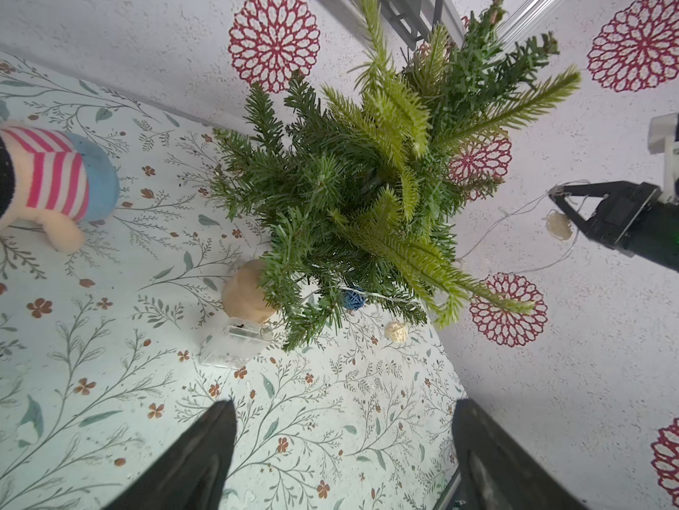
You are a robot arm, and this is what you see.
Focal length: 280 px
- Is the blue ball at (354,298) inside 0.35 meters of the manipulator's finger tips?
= yep
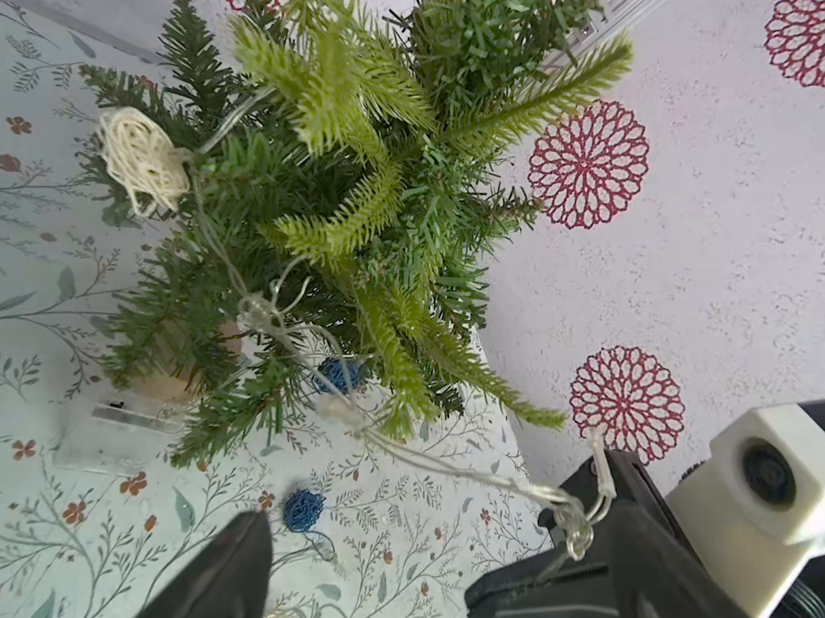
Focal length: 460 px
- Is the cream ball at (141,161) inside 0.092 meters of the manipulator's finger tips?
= nope
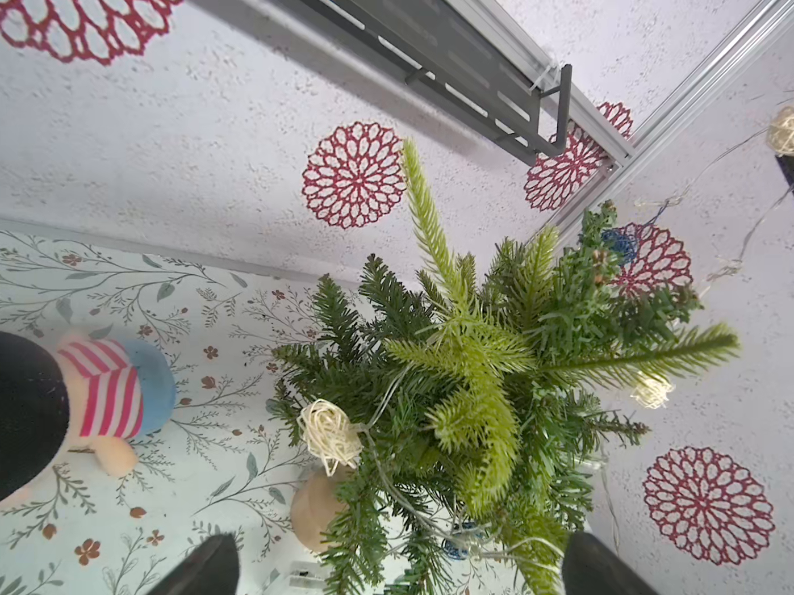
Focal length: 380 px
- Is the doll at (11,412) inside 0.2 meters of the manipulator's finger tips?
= nope
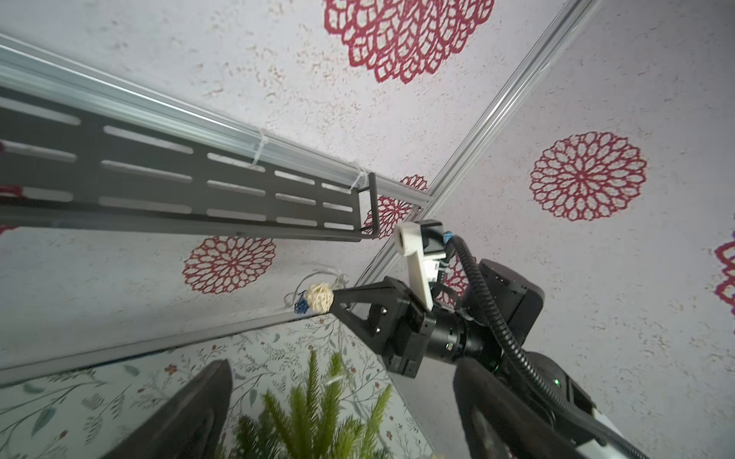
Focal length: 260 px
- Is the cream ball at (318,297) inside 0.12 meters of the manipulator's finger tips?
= nope
